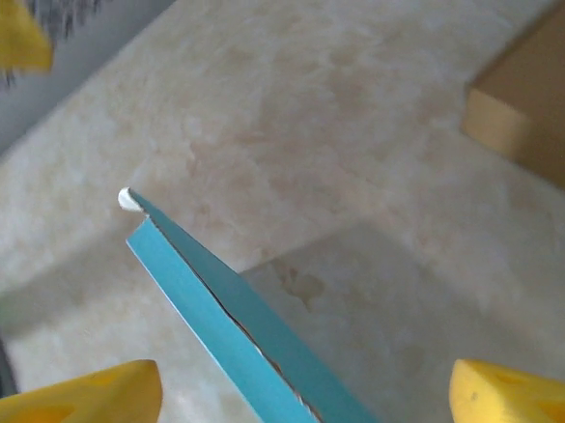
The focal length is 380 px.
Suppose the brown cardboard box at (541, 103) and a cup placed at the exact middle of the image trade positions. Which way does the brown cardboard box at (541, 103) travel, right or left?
Left.

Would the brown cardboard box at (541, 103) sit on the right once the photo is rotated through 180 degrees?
No.

